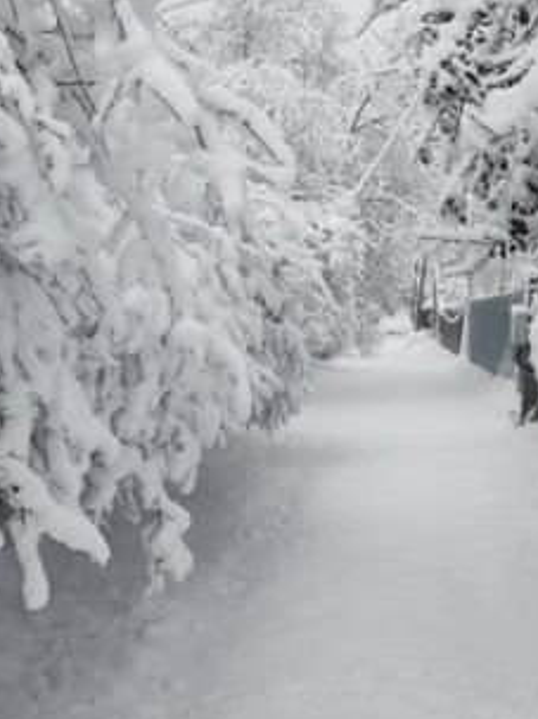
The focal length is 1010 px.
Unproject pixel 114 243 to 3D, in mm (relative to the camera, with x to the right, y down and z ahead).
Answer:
(-579, -436, 4000)

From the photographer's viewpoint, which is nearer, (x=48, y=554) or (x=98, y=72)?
(x=98, y=72)

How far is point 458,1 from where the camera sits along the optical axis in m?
4.85

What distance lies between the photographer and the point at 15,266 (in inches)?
168

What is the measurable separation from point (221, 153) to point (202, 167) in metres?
0.12

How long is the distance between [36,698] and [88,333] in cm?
234

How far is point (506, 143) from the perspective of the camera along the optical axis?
4.92 metres

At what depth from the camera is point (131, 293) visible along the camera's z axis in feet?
16.8

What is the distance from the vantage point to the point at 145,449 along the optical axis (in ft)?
19.5

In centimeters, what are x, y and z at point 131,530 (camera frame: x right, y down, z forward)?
(-120, 151, 896)

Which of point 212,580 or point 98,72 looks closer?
point 98,72

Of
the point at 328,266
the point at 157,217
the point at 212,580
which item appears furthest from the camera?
the point at 328,266

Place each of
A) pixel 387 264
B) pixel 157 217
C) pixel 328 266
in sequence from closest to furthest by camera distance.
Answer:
pixel 157 217 < pixel 328 266 < pixel 387 264

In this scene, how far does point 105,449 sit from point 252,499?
6.03 meters

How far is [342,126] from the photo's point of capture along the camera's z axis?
2375cm

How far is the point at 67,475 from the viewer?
4161mm

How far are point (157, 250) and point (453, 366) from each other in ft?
79.9

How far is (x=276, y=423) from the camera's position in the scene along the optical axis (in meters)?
11.6

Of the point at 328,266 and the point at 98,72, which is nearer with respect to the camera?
the point at 98,72

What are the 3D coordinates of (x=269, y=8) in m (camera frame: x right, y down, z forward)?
(0.06, -8.40, 25.21)

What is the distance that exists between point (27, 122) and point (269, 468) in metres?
8.37

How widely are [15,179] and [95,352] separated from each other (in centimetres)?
189

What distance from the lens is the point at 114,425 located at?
5.76 meters
